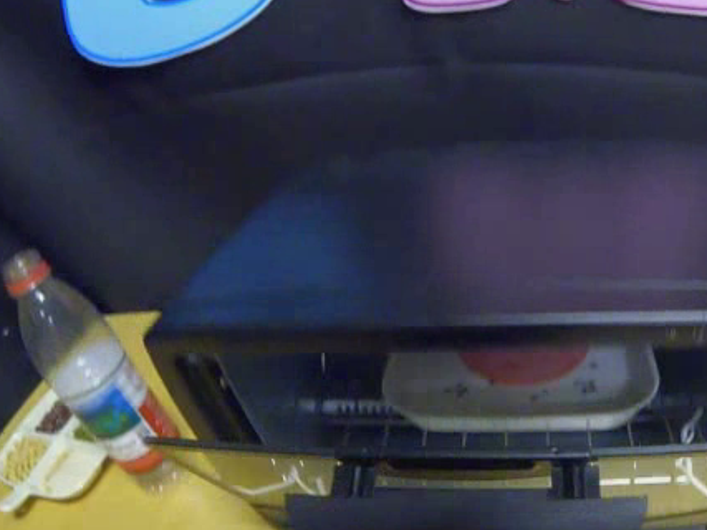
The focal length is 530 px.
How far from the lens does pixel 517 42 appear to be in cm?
52.0

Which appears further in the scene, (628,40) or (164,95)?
(164,95)

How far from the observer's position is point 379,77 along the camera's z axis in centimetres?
56.9

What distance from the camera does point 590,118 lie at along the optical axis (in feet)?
1.79

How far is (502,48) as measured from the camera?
52.8 centimetres

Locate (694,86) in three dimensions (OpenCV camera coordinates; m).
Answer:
(0.371, -0.260, 0.498)

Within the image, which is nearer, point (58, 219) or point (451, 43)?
point (451, 43)

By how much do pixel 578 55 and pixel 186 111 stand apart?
0.46 meters

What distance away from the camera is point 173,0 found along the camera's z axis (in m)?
0.55

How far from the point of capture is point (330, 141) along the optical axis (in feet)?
2.02

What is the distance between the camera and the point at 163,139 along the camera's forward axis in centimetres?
64.6

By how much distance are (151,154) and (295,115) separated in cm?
20.6

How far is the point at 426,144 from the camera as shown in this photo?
601mm

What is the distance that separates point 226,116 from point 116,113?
0.546 ft

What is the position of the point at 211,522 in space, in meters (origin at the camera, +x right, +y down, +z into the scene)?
(-0.110, 0.193, 0.320)

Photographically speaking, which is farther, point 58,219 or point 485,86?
point 58,219

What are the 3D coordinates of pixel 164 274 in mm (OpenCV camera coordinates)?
(-280, 5, 751)

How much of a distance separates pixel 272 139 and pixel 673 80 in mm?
472

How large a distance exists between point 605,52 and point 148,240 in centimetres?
64.2

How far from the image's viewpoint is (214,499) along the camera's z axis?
1.116ft

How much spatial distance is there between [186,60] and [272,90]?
12.7 centimetres
